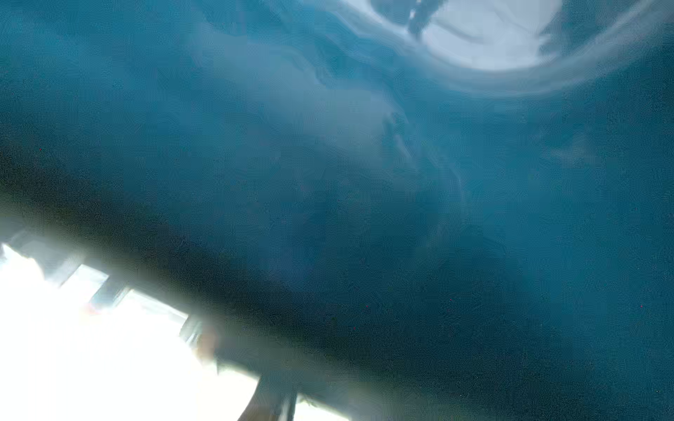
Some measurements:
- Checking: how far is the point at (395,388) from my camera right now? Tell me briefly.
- From where the picture was taken, the point at (395,388) is about 108 millimetres away.
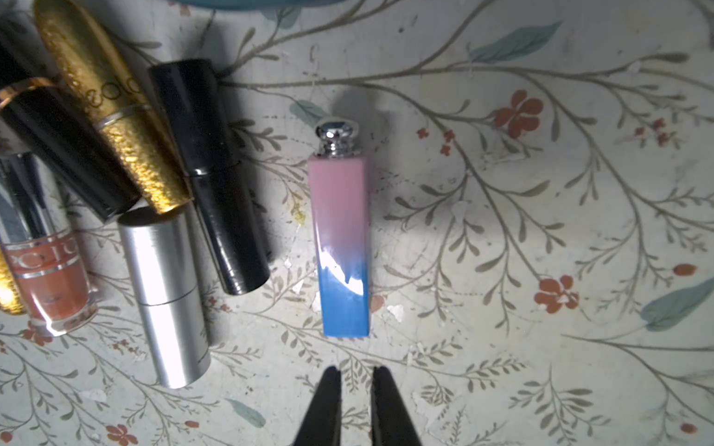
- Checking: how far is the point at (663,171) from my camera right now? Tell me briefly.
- From where the picture was taken, the point at (663,171) is about 115 millimetres away.
